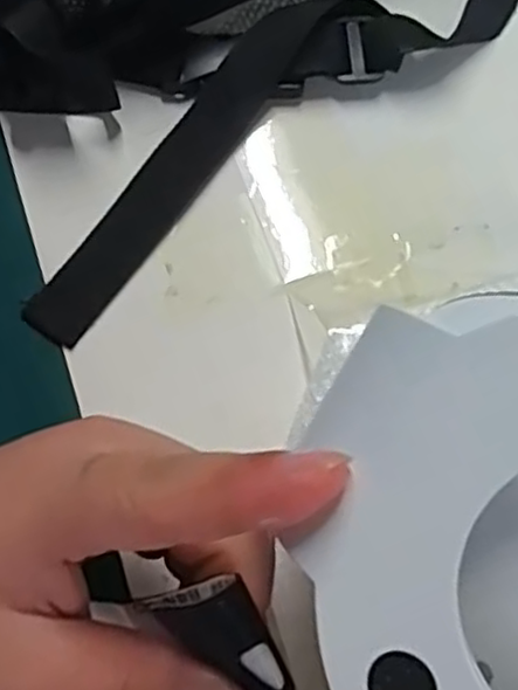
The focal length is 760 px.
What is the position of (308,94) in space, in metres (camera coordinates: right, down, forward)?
(0.020, -0.103, 0.304)

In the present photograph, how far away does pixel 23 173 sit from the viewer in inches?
11.62

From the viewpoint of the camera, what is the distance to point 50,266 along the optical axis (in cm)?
28.0

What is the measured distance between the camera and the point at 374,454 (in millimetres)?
140

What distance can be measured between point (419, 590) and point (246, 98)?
0.217 m

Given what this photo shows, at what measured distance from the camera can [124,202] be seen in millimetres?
289

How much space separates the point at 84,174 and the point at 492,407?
21.0cm

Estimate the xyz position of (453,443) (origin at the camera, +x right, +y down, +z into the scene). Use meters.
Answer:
(0.032, 0.016, 0.135)

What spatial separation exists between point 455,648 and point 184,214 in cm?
19.4

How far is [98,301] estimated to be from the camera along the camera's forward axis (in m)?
0.278

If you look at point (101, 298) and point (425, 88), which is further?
point (425, 88)

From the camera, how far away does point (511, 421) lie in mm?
131

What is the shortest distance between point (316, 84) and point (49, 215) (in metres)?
0.120

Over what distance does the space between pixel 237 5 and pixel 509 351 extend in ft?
0.795

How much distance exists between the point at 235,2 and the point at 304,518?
0.249 m

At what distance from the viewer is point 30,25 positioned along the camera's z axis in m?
0.271

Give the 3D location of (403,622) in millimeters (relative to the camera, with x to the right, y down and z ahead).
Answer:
(23, 44, 134)

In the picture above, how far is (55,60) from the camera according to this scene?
0.267 m

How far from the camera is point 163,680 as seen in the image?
175 millimetres
